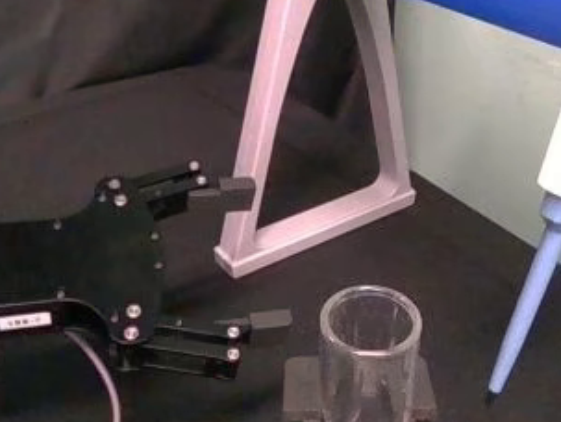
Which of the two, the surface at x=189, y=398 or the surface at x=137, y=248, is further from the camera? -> surface at x=189, y=398
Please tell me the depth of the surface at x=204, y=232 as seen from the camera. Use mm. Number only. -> 545
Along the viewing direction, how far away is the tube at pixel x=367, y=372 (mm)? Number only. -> 133
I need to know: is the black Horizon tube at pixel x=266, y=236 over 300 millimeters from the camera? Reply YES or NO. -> Not in this picture
